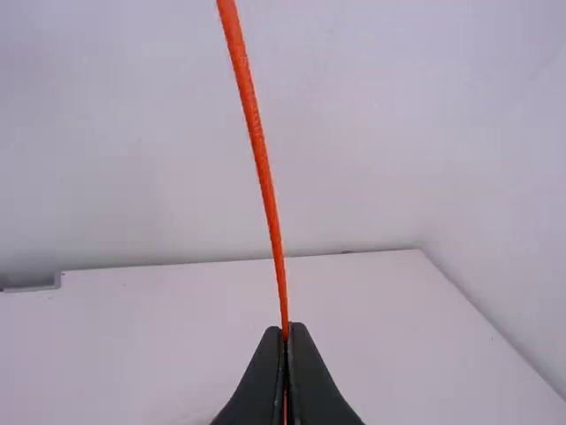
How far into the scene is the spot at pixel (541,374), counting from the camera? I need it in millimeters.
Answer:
658 mm
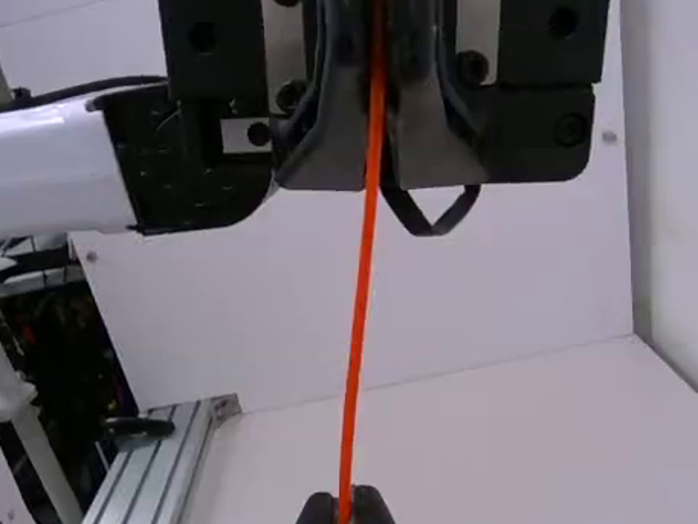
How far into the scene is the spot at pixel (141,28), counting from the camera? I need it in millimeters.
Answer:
743 mm
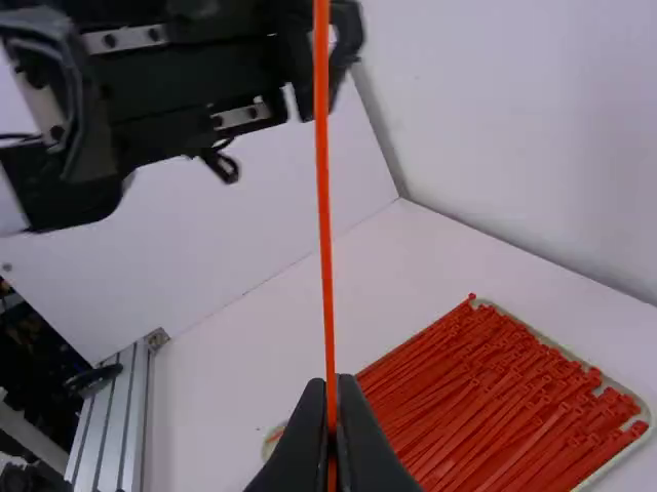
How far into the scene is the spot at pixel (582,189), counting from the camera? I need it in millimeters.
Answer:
506 mm
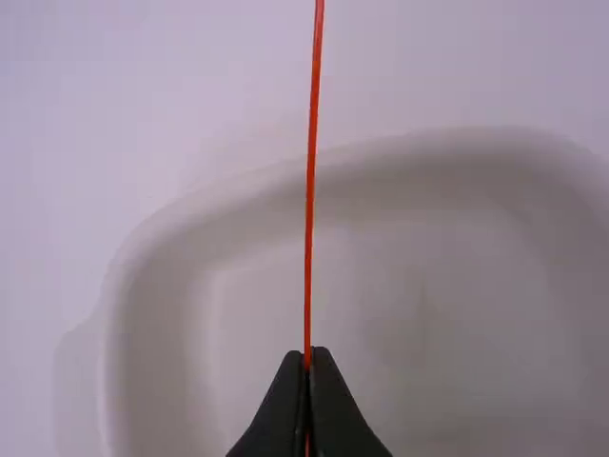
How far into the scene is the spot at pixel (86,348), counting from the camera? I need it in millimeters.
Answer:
198 mm
